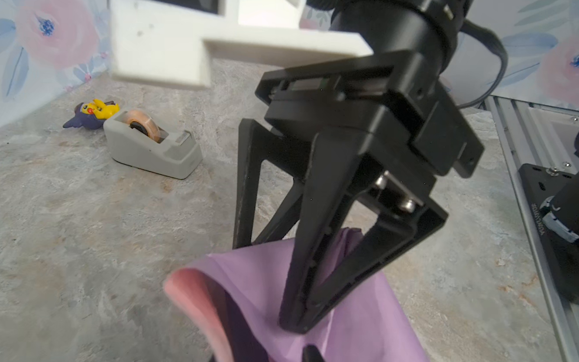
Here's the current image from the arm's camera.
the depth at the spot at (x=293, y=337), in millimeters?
124 millimeters or so.
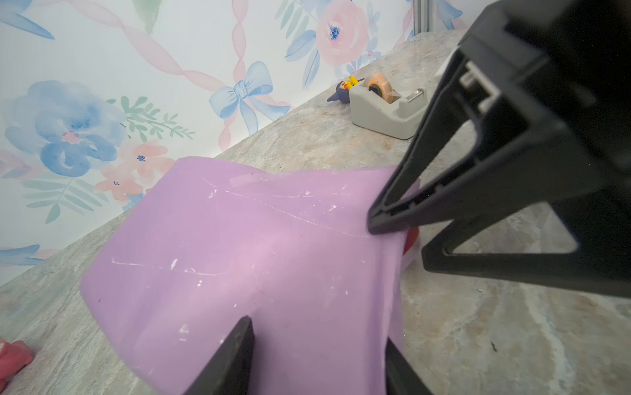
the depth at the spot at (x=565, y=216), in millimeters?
88 millimeters or so.
